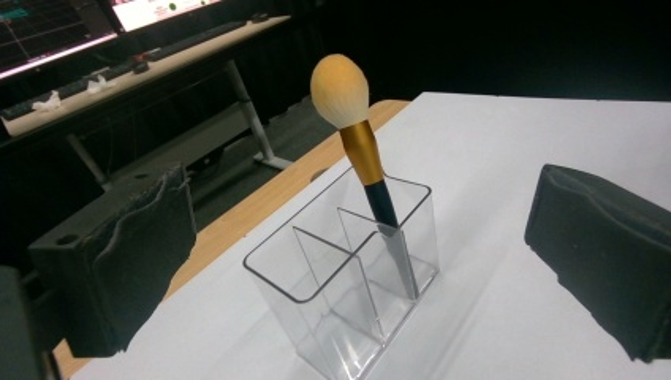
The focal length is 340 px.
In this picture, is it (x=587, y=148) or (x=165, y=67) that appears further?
(x=165, y=67)

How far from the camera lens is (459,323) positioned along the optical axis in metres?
0.253

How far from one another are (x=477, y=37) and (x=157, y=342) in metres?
0.616

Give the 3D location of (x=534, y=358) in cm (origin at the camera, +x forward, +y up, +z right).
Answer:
(22.1, -10.9, 12.9)

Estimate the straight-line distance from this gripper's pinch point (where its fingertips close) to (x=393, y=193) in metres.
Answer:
0.171

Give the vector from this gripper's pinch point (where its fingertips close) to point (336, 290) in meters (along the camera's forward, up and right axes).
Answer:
(0.084, -0.060, -0.004)

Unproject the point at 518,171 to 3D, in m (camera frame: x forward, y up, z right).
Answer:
(0.376, 0.020, 0.201)

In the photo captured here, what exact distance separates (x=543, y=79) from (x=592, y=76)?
63 mm

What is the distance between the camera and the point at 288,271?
23.0 centimetres

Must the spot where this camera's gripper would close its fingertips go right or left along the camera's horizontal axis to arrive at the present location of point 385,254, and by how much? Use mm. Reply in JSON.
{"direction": "right", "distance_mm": 27}

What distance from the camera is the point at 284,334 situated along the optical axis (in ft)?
0.928

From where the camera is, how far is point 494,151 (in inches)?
16.43

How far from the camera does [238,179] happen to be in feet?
6.422

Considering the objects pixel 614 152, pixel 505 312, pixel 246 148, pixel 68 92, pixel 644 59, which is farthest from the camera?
pixel 246 148

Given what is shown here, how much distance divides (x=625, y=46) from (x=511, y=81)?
149 millimetres

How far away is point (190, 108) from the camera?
1.803 meters

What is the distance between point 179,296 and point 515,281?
1.030 feet

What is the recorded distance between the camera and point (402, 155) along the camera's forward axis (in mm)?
463

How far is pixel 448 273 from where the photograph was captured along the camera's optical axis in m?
0.293

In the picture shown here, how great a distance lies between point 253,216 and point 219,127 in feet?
4.816

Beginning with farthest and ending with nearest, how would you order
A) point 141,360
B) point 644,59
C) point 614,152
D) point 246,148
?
point 246,148 → point 644,59 → point 614,152 → point 141,360

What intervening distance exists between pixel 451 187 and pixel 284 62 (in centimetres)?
227.9

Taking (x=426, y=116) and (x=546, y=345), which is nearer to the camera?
(x=546, y=345)

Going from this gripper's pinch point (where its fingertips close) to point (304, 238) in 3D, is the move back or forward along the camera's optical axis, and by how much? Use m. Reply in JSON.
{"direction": "forward", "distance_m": 0.123}

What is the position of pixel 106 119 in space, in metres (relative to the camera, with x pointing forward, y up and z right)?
(1.505, 0.313, -1.011)

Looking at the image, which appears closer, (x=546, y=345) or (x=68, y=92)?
(x=546, y=345)

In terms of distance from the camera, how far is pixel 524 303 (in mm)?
253
